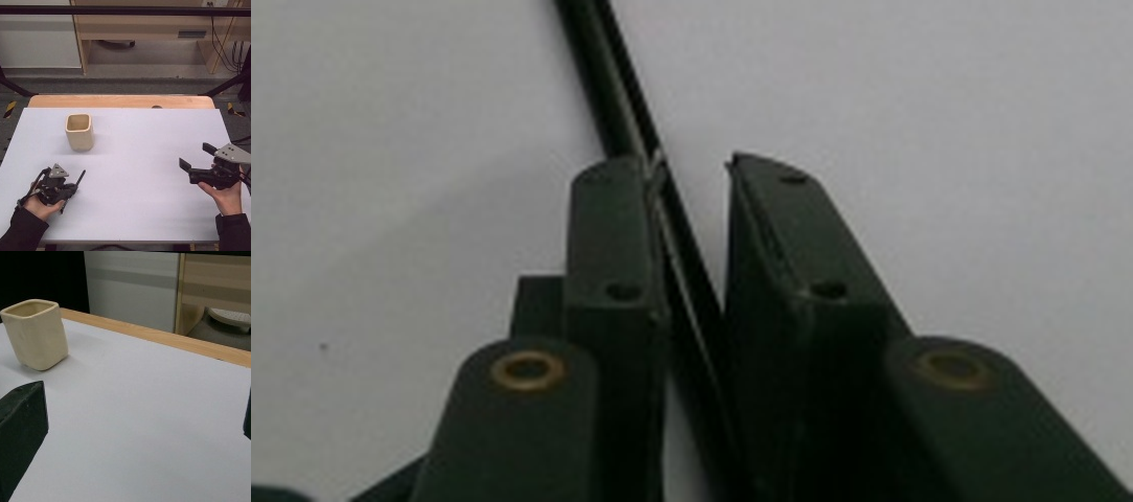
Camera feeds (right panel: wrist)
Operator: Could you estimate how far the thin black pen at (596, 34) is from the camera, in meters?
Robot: 0.118 m
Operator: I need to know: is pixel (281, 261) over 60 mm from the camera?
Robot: Yes
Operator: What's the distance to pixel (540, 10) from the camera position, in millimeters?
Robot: 121 mm
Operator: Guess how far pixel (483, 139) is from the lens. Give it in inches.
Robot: 4.5 in
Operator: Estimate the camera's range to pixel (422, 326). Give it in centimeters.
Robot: 10.7 cm
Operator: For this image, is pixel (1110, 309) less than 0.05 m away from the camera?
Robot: No
